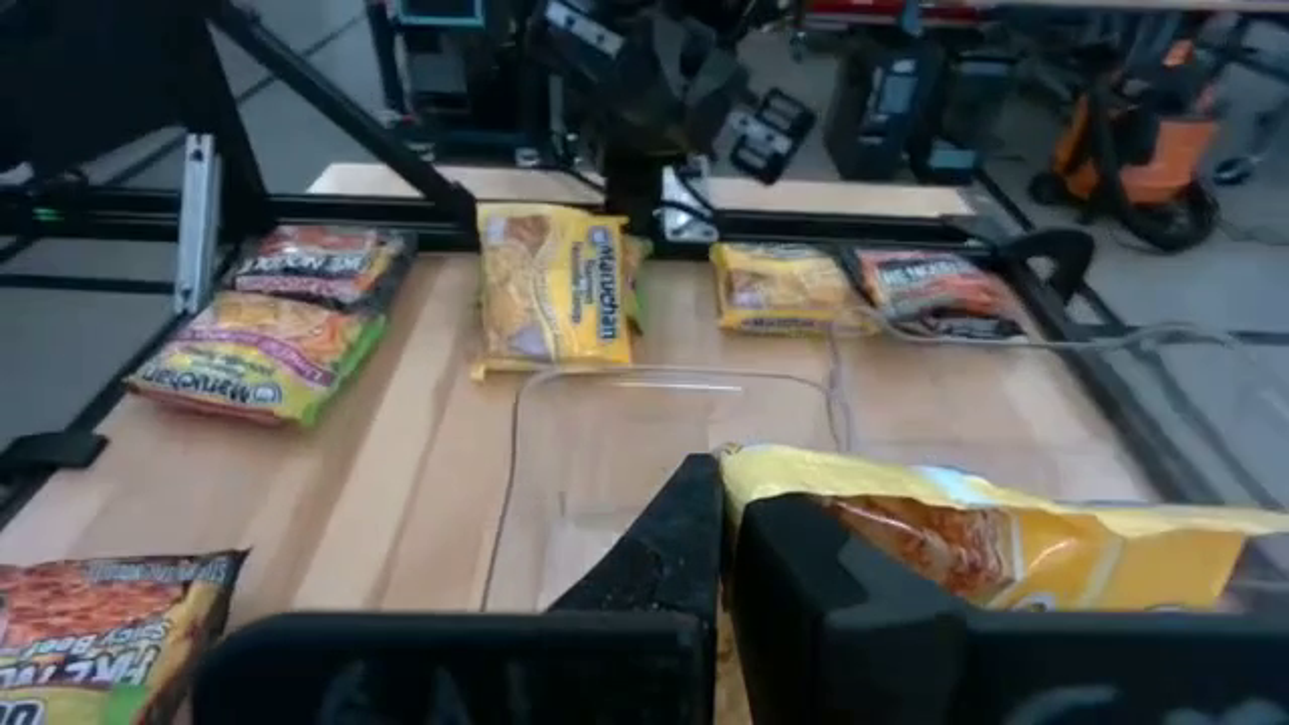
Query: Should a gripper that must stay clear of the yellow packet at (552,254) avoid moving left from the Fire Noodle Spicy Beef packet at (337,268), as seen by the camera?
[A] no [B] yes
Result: [A] no
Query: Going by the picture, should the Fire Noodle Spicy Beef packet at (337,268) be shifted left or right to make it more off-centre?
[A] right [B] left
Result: [B] left
